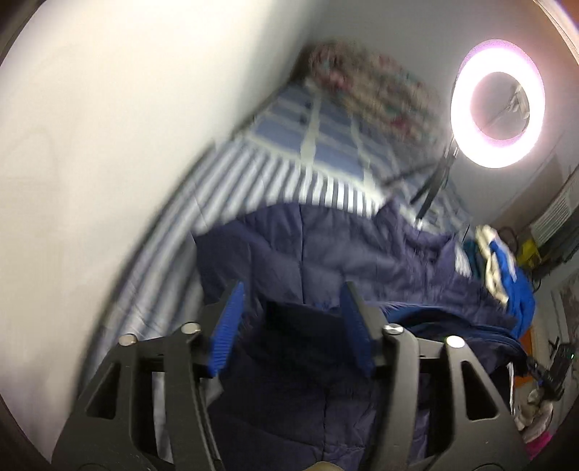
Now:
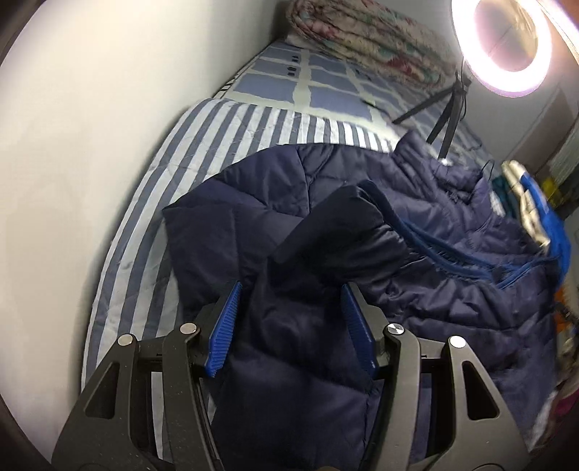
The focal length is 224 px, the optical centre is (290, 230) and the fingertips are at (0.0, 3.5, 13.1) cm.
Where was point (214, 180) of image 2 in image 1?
[235, 221]
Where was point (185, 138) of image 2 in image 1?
[213, 177]
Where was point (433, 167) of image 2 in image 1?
[406, 230]
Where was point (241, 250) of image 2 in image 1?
[254, 276]
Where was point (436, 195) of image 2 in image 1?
[403, 254]
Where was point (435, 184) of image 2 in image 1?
[404, 246]
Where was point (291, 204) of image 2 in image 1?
[289, 249]
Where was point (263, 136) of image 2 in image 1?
[273, 186]
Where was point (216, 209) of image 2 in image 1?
[236, 240]
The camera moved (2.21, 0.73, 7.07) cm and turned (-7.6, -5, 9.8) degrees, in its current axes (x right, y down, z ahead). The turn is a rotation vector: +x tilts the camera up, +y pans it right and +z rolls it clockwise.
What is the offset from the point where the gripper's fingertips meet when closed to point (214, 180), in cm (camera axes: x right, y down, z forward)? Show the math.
Match in image 1: (235, 221)
Lens distortion: too large to triangulate
Estimated depth ≈ 17.8 cm
Right of the camera ≈ -6.4 cm
Down from the camera ≈ -4.2 cm
Offset = (right, down, depth) − fingertips = (-6.4, -4.2, 17.8) − (0.0, 3.5, 13.1) = (-6.4, -7.7, 4.7) cm
Would closing now pinch that exact spot? no
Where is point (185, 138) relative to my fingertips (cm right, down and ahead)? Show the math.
Match in image 1: (213, 177)
Lens distortion: too large to triangulate
Estimated depth ≈ 22.0 cm
Right of the camera ≈ -12.0 cm
Down from the camera ≈ -10.6 cm
Offset = (right, down, depth) − fingertips = (-12.0, -10.6, 22.0) − (0.0, 3.5, 13.1) = (-12.0, -14.1, 8.9) cm
Would closing now pinch that exact spot? no
